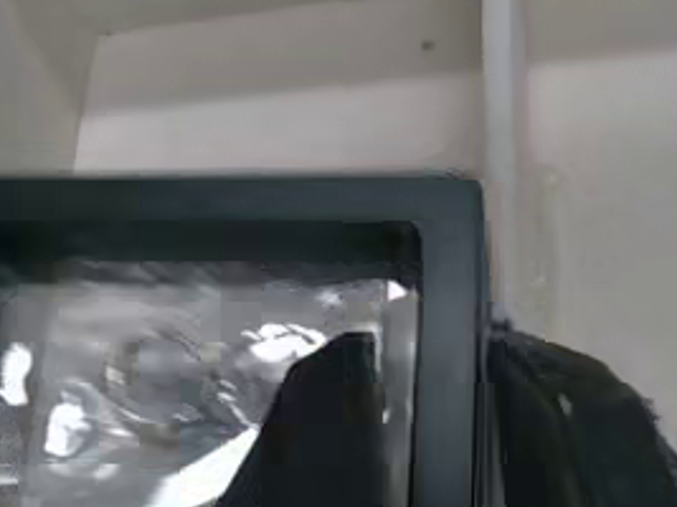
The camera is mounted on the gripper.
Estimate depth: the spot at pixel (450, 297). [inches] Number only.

3.9

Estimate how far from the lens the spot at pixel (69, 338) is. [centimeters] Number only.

10.9

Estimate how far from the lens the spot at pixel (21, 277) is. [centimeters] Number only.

11.5

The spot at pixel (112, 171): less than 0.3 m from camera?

Yes.

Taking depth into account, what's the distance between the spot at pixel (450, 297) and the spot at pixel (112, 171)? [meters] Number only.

0.096

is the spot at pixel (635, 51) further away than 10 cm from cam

Yes.

